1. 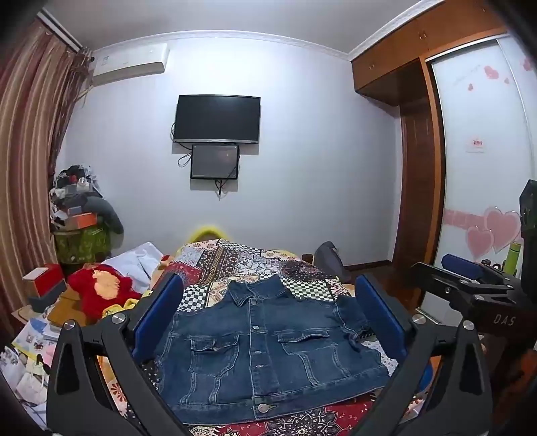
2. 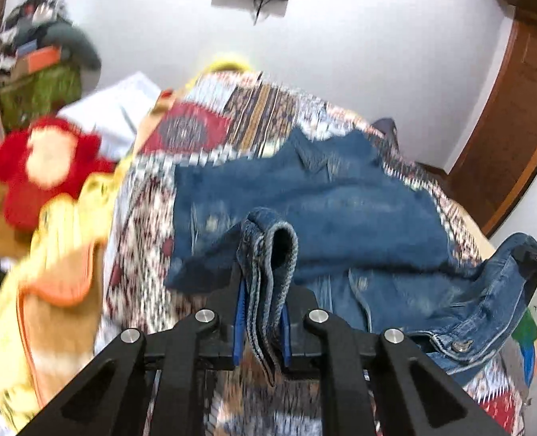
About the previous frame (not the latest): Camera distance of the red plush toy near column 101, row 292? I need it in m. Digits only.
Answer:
0.53
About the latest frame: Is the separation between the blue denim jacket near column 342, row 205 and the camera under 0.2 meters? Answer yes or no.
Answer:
No.
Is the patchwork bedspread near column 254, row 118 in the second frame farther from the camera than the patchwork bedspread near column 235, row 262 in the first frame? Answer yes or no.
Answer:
No.
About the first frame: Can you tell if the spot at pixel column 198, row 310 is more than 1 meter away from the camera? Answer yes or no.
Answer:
No.
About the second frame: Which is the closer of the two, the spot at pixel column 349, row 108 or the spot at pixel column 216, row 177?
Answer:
spot at pixel column 216, row 177
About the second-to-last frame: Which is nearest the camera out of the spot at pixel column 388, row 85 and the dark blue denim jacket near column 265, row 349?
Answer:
dark blue denim jacket near column 265, row 349
